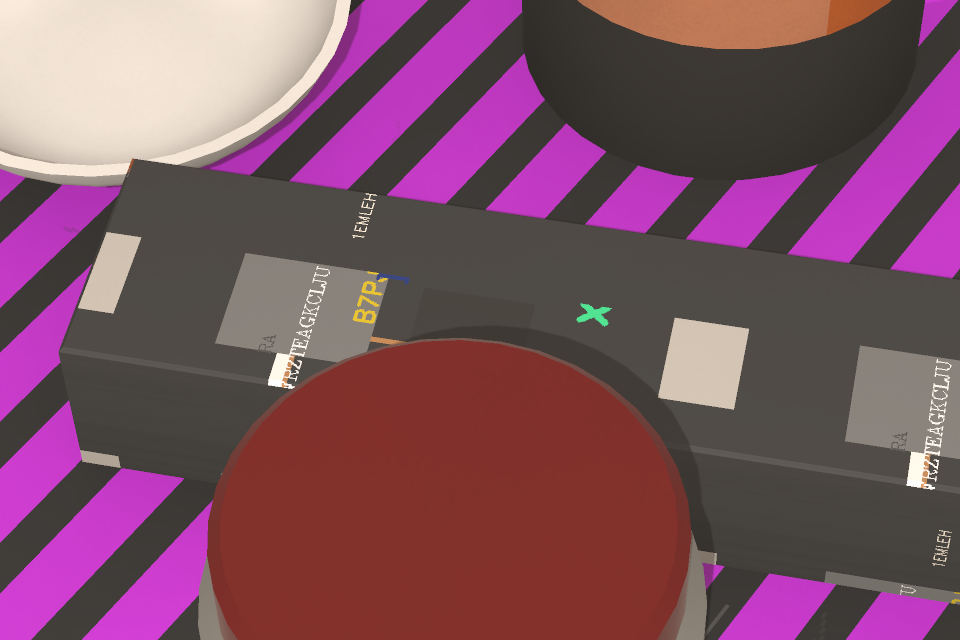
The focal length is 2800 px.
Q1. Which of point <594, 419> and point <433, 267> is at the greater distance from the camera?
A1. point <433, 267>

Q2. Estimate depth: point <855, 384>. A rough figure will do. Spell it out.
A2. twenty inches

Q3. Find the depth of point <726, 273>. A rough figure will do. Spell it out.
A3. twenty-one inches

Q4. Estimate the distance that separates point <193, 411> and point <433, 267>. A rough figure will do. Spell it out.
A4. two inches

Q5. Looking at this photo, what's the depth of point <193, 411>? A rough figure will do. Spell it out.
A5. twenty-one inches

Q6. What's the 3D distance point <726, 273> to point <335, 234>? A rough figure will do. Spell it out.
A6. three inches

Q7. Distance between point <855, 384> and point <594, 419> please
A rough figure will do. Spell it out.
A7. four inches

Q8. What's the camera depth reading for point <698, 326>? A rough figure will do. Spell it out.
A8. twenty-one inches

